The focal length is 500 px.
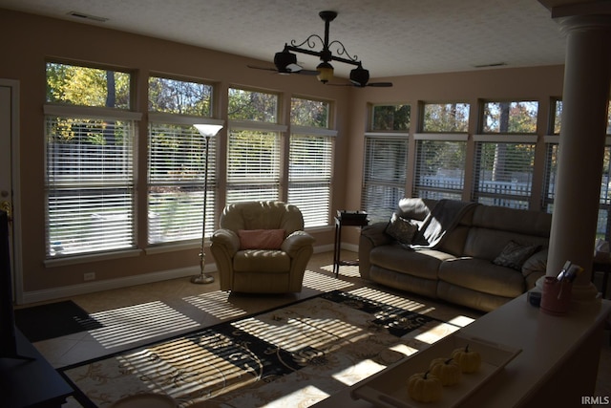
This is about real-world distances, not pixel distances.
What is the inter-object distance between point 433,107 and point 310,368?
4.67m

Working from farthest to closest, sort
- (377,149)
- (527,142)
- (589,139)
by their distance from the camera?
(377,149) → (527,142) → (589,139)

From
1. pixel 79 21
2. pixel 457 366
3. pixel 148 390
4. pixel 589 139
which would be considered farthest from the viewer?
pixel 79 21

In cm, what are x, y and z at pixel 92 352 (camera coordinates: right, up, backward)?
(-167, -116, -389)

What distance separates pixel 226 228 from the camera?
223 inches

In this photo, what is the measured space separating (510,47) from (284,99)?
3.05m

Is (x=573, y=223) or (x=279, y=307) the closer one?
(x=573, y=223)

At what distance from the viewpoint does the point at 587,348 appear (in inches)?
101

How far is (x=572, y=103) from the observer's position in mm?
2852

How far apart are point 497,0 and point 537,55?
2173 mm

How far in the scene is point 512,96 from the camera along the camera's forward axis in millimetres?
6285

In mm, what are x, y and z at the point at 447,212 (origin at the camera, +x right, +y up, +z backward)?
(1776, -108, -6219)

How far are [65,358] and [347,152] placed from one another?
213 inches

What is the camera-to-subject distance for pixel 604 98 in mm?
2793

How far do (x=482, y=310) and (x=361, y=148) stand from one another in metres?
3.51

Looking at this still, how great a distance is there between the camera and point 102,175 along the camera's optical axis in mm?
5328

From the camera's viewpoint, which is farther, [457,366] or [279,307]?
[279,307]

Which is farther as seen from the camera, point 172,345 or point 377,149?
point 377,149

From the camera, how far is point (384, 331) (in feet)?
15.1

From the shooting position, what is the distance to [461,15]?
4.04 metres

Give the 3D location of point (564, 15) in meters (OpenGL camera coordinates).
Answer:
(1.46, 1.06, -2.80)

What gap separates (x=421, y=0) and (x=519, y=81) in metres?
3.08

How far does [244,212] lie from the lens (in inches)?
231
